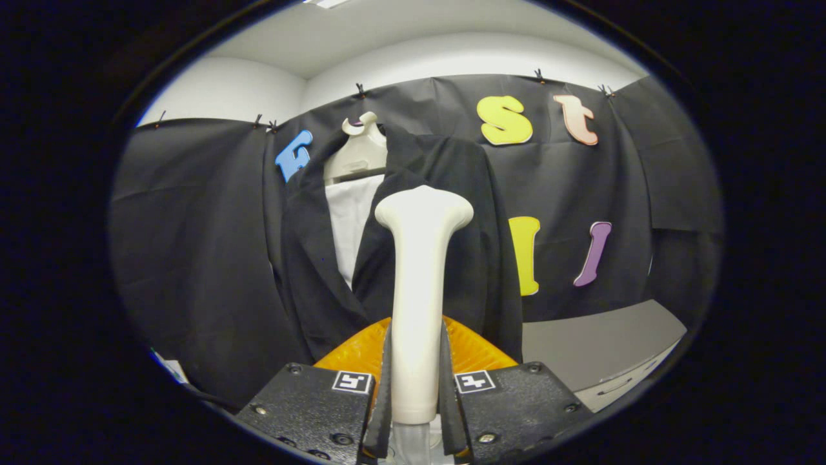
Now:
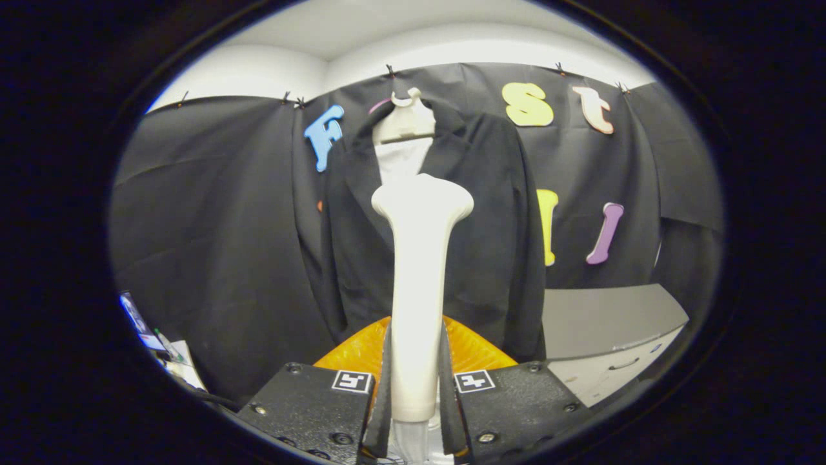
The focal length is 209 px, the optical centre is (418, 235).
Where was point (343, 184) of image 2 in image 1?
[294, 229]
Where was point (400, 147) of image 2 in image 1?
[350, 187]
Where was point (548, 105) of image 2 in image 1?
[526, 119]
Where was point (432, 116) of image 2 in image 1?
[386, 147]
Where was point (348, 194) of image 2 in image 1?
[297, 241]
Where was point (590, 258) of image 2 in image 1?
[577, 281]
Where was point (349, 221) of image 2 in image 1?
[303, 269]
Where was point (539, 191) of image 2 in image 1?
[514, 220]
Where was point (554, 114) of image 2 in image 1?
[533, 129]
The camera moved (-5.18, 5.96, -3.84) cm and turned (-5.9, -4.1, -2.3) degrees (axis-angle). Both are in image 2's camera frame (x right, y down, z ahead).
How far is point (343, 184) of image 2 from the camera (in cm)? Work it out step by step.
In image 1: (294, 229)
Lens distortion: too large to triangulate
Depth by eye ≈ 37.6 cm
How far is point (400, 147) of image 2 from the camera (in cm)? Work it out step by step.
In image 1: (350, 187)
Lens distortion: too large to triangulate
Depth by eye ≈ 35.9 cm
